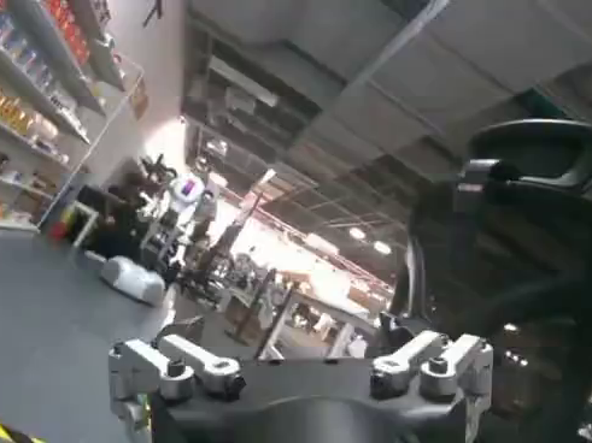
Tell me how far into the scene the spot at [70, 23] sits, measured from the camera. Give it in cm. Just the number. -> 238.4
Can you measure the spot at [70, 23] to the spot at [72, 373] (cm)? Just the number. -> 207.0
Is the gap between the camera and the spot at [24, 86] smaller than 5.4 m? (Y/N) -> Y.
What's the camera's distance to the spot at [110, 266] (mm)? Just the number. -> 3819
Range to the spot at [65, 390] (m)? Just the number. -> 1.379
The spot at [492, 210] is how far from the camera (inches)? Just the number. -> 30.1
